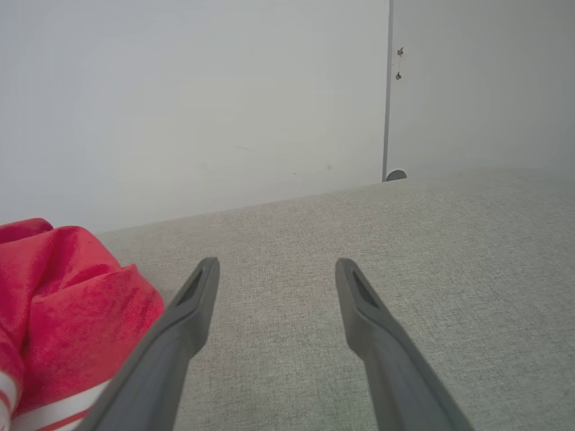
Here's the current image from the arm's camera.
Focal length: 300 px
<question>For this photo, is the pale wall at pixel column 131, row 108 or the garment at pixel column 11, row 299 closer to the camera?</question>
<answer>The garment.</answer>
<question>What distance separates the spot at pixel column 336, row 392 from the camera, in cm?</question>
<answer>15.7cm.</answer>
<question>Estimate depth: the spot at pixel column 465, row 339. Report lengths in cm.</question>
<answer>17.3cm.</answer>
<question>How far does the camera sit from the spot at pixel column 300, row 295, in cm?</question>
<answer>21.4cm.</answer>
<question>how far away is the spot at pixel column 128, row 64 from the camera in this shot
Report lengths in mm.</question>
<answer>414mm.</answer>
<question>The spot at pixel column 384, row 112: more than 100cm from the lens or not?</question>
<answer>No.</answer>
